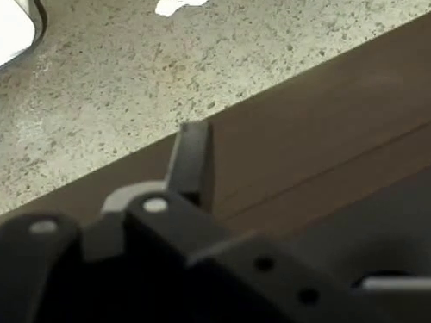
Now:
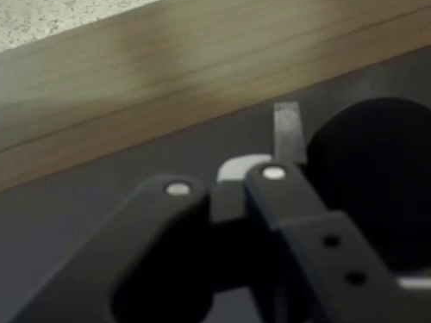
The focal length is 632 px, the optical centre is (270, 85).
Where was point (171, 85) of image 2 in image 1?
[388, 135]
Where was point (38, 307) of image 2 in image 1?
on the gripper
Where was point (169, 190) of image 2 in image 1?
on the gripper
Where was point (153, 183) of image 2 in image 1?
on the gripper
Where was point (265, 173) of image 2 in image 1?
on the gripper
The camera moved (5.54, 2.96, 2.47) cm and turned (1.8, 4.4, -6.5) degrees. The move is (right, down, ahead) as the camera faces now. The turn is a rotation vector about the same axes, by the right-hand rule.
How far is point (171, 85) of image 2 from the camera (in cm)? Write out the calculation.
Same point in image 1: (388, 135)
Lens distortion: small
Corrected for the turn = (388, 135) rotated by (-1.8, -4.4, 6.5) degrees = (331, 165)
Disparity in x = 331 - 171 = 160 px
Pixels from centre = 331 - 270 = 61 px
Depth = (focal length * move right - pixels from centre * move ahead) / disparity = (632 * 5.54 - 61 * 2.47) / 160 = (3501.28 - 150.67) / 160 = 3350.61 / 160 = 20.9 cm
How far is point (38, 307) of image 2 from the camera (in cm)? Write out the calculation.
Same point in image 1: it moves with the camera, so can't triangulate
Estimated depth ≈ 8.9 cm
